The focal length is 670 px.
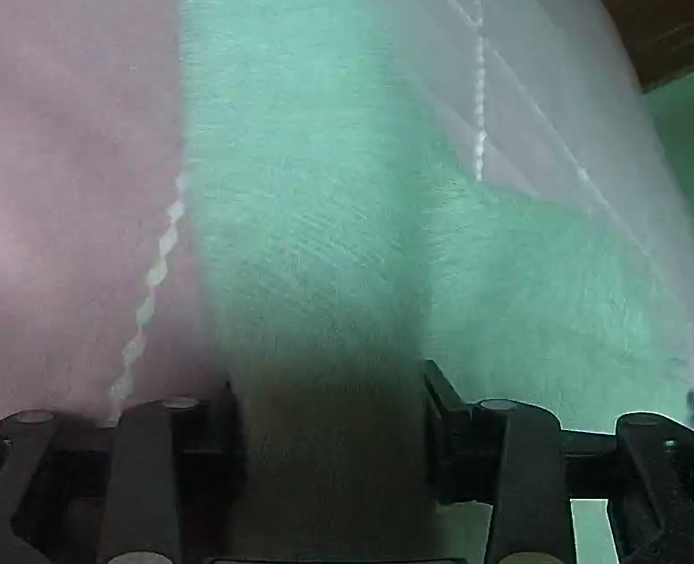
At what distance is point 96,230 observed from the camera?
0.475ft

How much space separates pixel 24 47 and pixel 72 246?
0.169ft

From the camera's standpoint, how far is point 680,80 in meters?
2.642

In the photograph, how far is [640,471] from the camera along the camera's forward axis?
8.1 centimetres

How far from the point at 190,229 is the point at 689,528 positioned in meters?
0.128

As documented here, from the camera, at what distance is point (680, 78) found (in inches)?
103.53

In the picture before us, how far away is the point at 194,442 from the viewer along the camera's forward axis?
0.332 ft

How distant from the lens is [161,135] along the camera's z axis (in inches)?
6.50

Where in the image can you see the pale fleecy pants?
(301, 136)

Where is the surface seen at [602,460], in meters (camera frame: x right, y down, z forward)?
(0.039, 0.028, 0.094)

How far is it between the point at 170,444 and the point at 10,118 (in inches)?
3.48

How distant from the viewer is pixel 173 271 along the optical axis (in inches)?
6.11

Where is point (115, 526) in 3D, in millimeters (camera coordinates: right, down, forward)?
(-26, 29, 70)

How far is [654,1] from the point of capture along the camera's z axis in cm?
228.7
